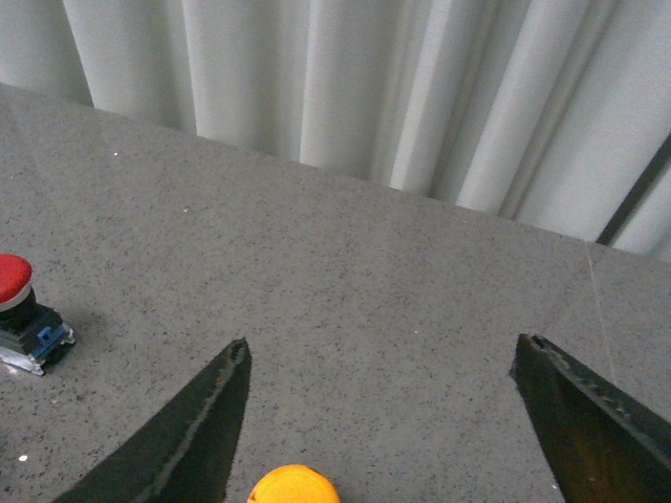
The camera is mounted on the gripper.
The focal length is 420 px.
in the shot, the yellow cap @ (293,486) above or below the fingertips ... below
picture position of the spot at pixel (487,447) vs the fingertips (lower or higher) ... lower
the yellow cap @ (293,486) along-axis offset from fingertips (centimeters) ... 2.5
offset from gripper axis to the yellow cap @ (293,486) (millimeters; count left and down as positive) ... [+26, +99]
